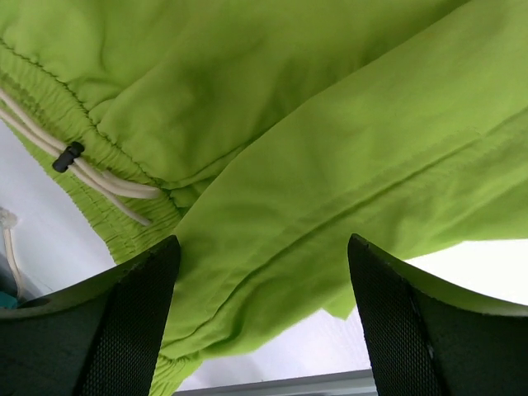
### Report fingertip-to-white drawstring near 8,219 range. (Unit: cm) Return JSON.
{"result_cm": 28.6}

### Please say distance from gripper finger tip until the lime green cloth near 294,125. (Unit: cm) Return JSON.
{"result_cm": 5.8}

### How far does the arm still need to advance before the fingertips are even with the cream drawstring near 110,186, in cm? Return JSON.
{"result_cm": 6.6}

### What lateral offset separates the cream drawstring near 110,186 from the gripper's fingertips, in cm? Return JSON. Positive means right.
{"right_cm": -10.4}

